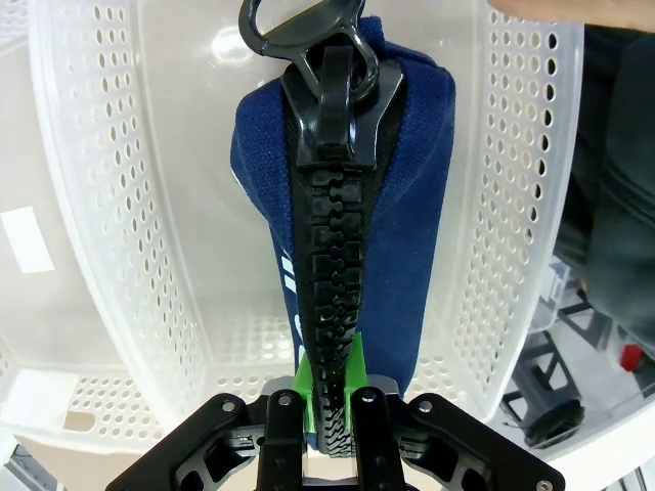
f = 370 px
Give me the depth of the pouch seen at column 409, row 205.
About 11 centimeters.
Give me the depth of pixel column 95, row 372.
About 26 centimeters.
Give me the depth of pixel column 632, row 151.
About 20 centimeters.
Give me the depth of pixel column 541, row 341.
About 154 centimeters.
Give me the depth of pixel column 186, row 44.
About 16 centimeters.
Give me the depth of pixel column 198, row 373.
About 24 centimeters.
